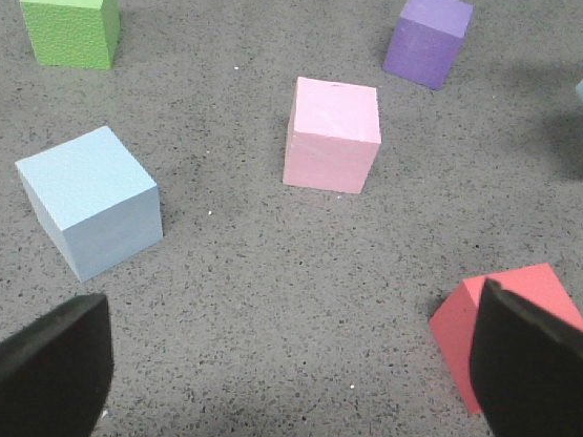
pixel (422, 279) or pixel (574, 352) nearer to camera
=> pixel (574, 352)
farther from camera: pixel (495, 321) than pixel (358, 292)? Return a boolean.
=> false
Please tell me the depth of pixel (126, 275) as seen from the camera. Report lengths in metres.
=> 0.341
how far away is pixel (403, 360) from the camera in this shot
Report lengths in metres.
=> 0.333
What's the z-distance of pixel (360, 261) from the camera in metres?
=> 0.372
